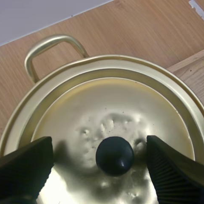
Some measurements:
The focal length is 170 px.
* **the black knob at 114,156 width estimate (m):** 0.024
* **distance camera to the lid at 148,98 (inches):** 5.7
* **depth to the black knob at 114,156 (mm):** 101
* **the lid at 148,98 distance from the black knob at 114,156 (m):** 0.065
